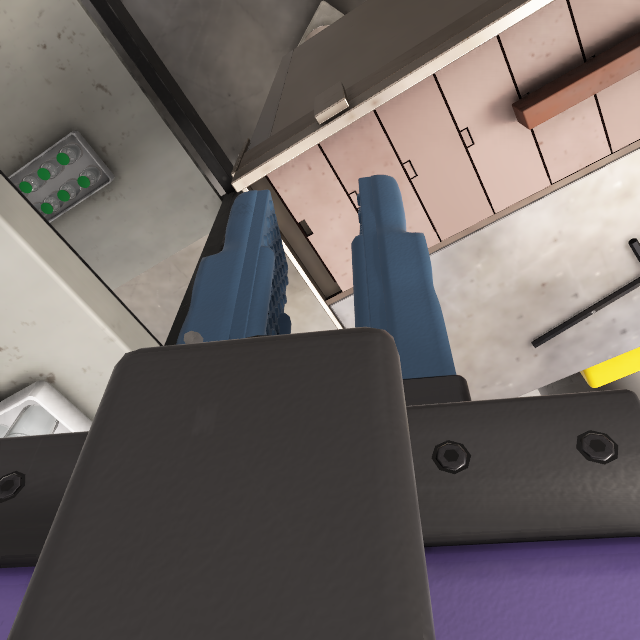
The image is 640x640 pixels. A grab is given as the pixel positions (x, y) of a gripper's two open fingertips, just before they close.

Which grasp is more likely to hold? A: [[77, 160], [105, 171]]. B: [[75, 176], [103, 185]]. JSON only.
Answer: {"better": "B", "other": "slips"}

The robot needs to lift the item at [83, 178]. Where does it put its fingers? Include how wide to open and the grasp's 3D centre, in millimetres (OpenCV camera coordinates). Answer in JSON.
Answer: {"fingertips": [[81, 167], [99, 185]], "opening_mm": 42, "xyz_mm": [-413, -258, 963]}

